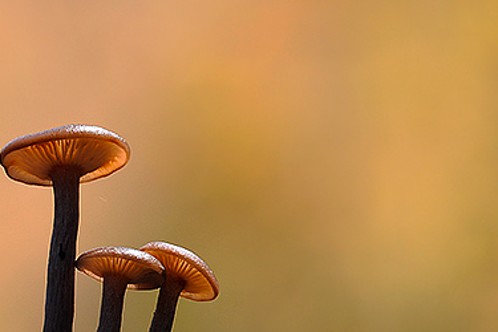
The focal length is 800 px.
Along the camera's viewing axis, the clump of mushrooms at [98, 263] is 0.150m out.
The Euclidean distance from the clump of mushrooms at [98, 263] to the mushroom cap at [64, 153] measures 0.022m.
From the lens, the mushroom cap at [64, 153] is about 0.151m away.
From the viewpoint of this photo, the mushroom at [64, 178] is 0.156m away.
